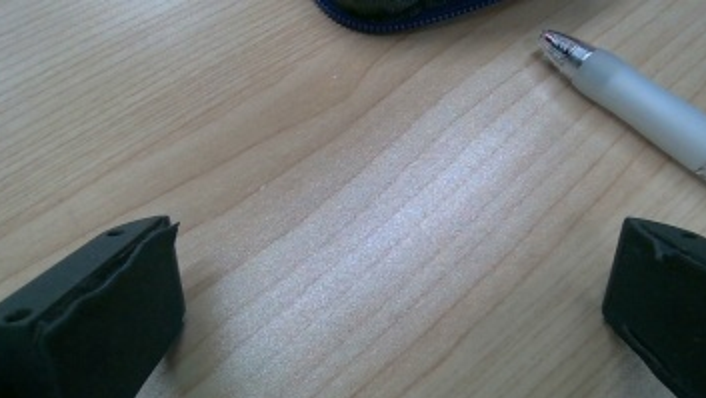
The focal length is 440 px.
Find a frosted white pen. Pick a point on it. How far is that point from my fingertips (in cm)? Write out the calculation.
Where the fingertips would meet: pixel (404, 247), depth ≈ 11.2 cm
Frosted white pen: pixel (697, 141), depth ≈ 10.6 cm
Forward = object depth - fingertip depth = 10.6 - 11.2 = -0.6 cm
Right of the fingertips ≈ 7.1 cm
Down from the fingertips ≈ -2.6 cm
Distance = √(forward² + right² + down²) = √((-0.6)² + 7.1² + (-2.6)²) = 7.6 cm
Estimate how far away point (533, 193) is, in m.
0.109
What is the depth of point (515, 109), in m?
0.119
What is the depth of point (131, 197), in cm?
10.8
